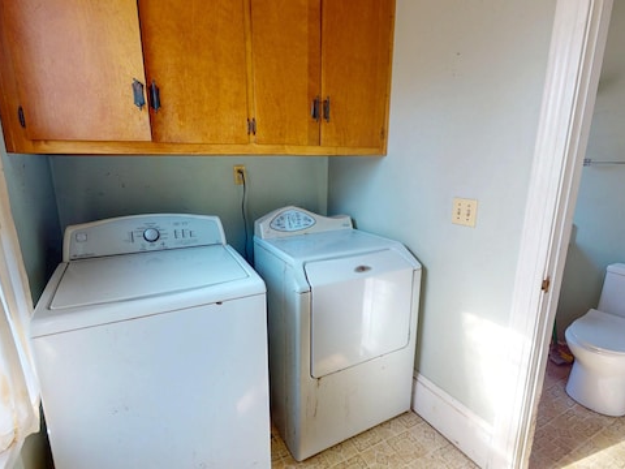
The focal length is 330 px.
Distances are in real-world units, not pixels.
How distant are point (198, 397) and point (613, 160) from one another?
8.99 feet

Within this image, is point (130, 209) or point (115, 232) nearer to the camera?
point (115, 232)

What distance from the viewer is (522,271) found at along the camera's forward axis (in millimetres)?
1272

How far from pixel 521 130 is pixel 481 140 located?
0.51 ft

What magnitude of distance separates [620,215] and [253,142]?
2.36m

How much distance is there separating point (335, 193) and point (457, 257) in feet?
3.19

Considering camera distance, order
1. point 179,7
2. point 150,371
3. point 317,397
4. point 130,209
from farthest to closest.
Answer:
point 130,209
point 317,397
point 179,7
point 150,371

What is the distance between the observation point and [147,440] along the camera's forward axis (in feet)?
3.52

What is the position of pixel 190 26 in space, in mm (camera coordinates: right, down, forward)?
(-467, -794, 1240)

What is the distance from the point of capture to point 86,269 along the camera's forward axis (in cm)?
130

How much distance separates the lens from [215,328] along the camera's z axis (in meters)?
1.09

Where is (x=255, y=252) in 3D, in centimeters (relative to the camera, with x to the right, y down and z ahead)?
(-32, 10, 181)

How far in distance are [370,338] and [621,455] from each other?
52.2 inches

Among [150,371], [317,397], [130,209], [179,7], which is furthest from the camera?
[130,209]

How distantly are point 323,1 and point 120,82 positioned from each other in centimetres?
95

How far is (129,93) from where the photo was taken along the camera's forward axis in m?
1.18

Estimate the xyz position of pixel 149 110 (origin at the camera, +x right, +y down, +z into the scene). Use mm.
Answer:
(-619, -470, 1223)

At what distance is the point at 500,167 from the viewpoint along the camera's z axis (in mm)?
1305

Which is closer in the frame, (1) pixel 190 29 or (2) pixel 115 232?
(1) pixel 190 29

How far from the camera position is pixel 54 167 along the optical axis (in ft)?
5.17

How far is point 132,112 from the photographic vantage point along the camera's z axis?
1196 mm

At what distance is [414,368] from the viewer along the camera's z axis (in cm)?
183
